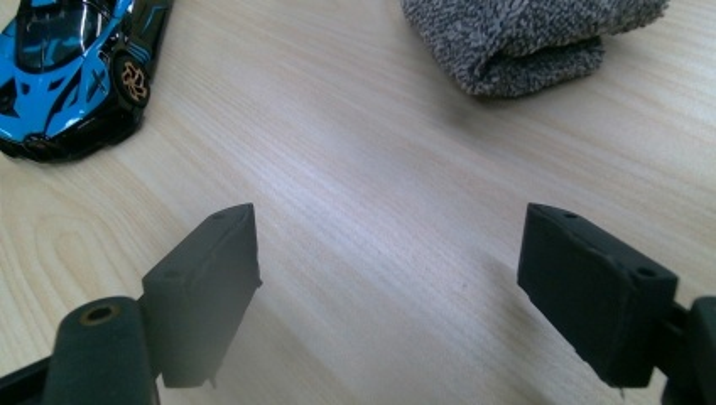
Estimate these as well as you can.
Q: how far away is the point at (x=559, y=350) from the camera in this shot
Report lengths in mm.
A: That's 101 millimeters.
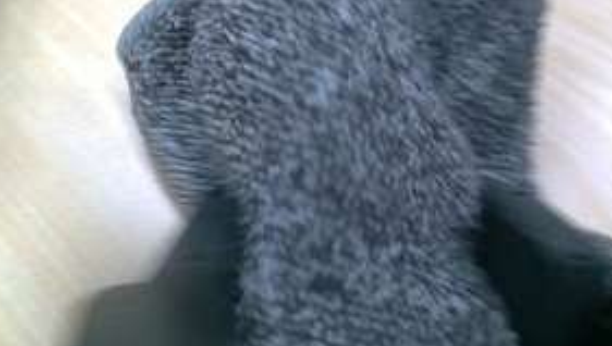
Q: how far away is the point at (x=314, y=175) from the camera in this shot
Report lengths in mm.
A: That's 88 millimeters.
